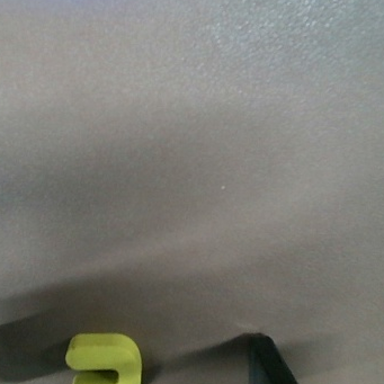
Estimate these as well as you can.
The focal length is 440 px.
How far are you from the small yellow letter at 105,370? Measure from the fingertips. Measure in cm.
1.7
